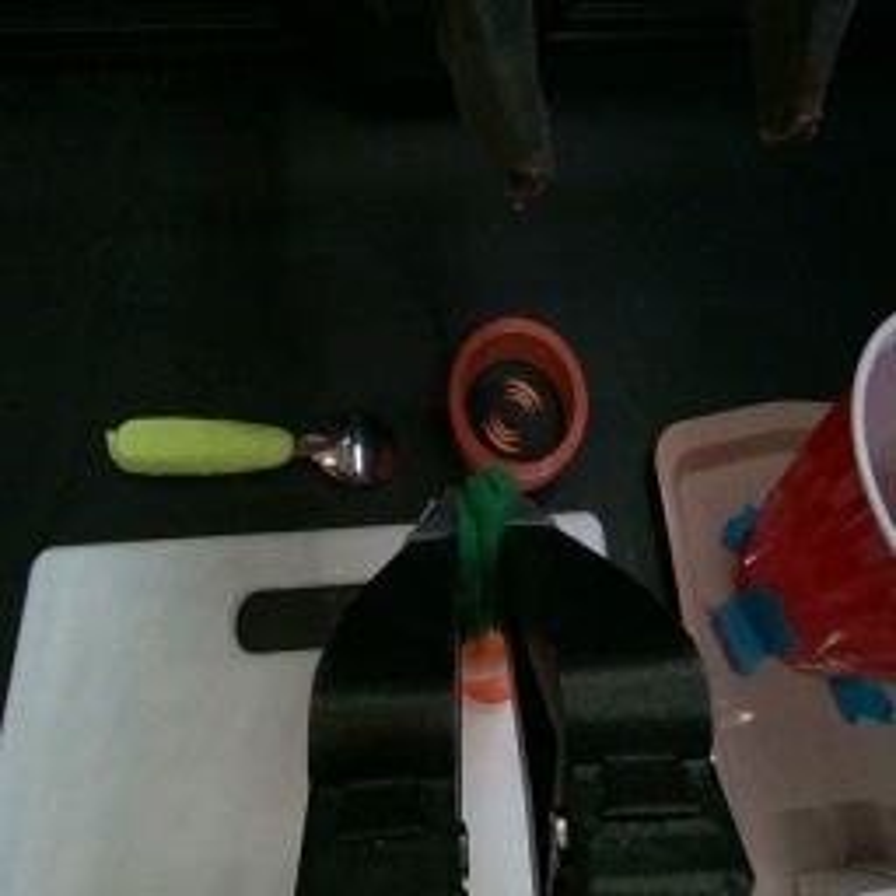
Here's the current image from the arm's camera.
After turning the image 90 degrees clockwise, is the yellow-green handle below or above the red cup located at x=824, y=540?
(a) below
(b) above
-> (b) above
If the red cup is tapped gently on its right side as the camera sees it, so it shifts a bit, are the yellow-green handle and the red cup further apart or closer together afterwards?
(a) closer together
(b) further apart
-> (a) closer together
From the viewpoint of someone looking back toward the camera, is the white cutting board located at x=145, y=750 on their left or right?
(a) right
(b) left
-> (a) right
